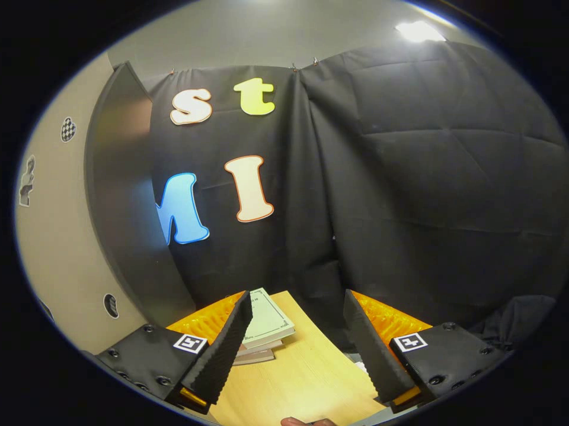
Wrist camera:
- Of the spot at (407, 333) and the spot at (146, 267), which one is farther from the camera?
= spot at (146, 267)
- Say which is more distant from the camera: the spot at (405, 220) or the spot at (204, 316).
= spot at (405, 220)
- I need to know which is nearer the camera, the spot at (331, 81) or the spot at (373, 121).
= spot at (373, 121)
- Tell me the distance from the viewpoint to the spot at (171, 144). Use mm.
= 631
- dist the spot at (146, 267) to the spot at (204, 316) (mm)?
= 343
